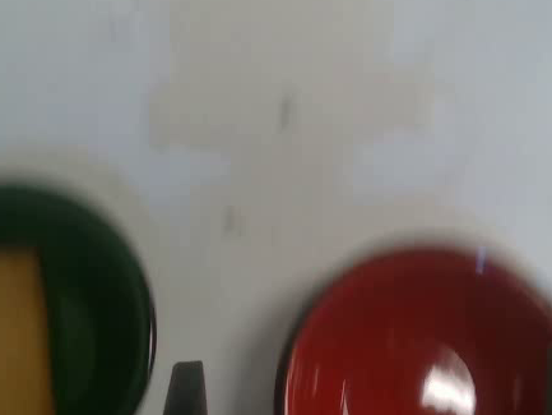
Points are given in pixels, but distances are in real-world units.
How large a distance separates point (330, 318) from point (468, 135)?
0.140 meters

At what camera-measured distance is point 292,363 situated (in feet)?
1.277

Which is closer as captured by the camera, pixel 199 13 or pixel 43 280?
pixel 43 280

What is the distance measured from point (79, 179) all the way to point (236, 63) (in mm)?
115

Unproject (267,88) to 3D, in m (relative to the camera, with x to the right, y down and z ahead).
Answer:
(-0.005, -0.070, 0.460)

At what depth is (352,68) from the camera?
0.466 meters

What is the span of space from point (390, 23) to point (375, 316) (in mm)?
178

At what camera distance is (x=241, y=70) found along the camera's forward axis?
0.462 meters

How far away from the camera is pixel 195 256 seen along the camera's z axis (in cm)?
43.2

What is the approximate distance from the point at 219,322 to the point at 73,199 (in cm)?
10.8

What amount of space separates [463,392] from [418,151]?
138 millimetres

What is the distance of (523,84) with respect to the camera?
1.534 ft

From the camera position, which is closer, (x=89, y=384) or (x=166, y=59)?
(x=89, y=384)

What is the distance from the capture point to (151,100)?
45.4cm

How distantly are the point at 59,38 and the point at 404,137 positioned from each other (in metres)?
0.213

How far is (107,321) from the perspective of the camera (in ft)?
1.364

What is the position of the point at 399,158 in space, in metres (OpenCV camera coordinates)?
(0.071, -0.028, 0.452)

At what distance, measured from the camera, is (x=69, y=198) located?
16.96 inches

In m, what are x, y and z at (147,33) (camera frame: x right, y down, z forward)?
(-0.077, -0.104, 0.465)

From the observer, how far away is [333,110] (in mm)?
458

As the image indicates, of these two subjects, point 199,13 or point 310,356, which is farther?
point 199,13
